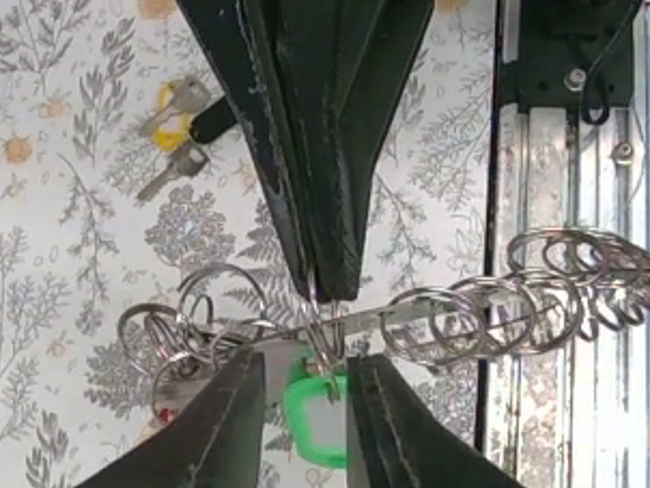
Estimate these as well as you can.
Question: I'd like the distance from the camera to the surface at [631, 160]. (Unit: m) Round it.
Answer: About 0.51 meters

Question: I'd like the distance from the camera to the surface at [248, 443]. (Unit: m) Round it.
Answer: About 0.13 meters

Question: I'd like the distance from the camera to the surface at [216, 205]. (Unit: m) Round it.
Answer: About 0.54 meters

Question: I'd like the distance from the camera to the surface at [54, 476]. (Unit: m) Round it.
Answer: About 0.50 meters

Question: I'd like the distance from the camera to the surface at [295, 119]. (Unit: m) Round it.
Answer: About 0.16 meters

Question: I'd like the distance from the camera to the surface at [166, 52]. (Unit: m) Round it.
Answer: About 0.58 meters

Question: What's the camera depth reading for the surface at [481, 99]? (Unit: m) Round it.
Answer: About 0.54 meters

